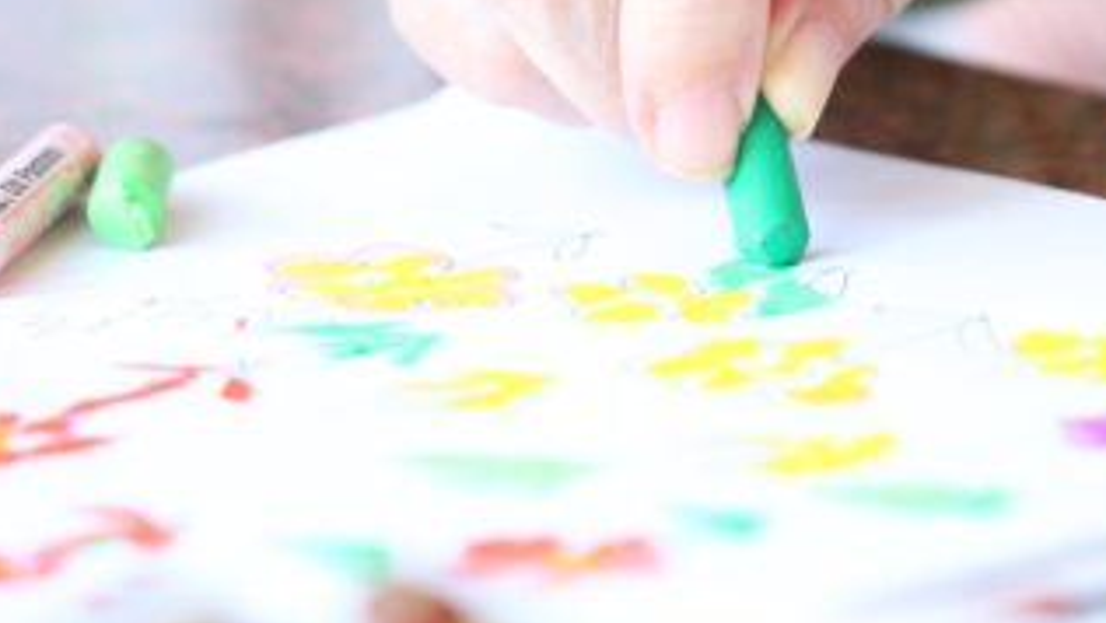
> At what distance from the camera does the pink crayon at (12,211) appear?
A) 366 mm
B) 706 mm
B
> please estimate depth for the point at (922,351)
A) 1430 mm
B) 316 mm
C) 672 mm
C
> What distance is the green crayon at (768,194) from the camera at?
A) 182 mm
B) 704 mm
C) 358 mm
B
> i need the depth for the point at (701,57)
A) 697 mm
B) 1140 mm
A
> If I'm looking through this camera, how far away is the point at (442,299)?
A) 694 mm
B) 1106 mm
A
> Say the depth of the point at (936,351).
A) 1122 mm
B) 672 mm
B
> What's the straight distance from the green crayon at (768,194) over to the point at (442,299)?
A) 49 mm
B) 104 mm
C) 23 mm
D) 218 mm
A
